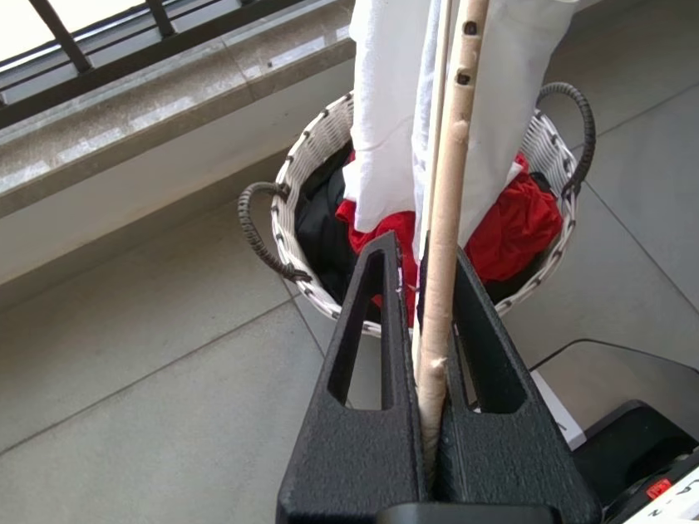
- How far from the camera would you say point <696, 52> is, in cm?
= 123.6
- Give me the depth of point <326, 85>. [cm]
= 96.9
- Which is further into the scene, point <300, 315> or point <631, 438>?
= point <300, 315>
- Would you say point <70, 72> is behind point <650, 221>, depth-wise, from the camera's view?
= no
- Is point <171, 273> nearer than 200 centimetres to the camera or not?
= yes
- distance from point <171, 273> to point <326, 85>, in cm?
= 46.7
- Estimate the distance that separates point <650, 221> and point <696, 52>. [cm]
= 49.1
